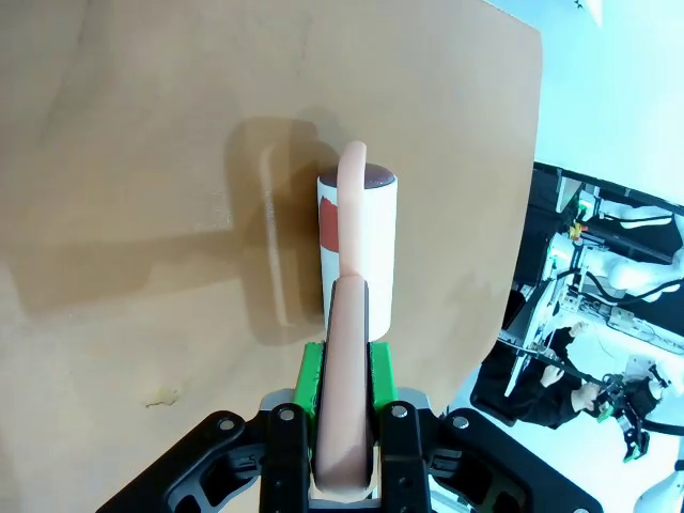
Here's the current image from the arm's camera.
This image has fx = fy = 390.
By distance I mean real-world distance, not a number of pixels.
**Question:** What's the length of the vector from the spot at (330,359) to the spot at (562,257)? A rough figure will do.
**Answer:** 162 cm

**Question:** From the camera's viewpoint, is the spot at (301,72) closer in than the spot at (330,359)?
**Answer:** no

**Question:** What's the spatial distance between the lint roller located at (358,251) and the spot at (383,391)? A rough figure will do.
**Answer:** 7 cm

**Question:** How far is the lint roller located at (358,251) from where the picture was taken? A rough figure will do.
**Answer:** 17 cm

